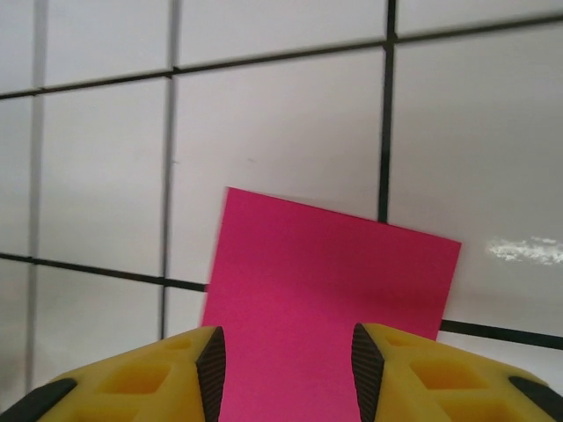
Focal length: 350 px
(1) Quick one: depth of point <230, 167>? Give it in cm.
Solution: The depth is 15.2 centimetres.
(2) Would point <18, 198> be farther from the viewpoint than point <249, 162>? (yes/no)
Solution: yes
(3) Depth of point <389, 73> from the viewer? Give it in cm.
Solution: Approximately 12.6 centimetres.
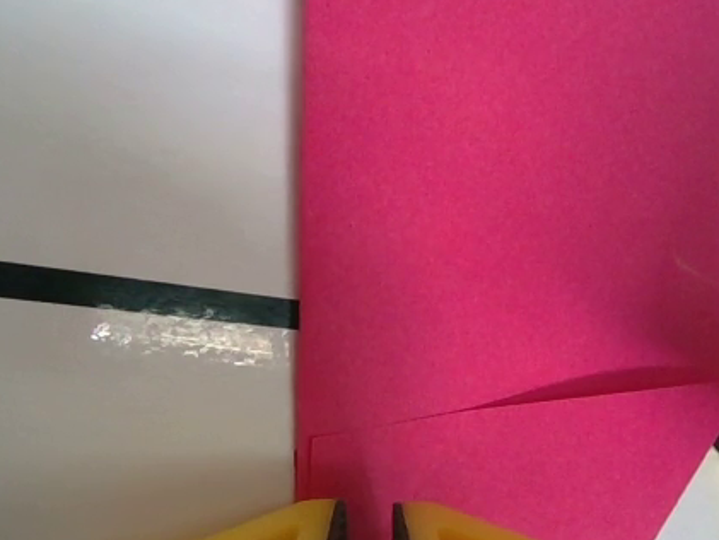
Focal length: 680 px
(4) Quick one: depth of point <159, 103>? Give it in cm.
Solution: The depth is 8.3 centimetres.
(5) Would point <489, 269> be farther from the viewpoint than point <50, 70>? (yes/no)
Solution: yes
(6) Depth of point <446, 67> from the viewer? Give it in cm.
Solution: Approximately 10.2 centimetres.
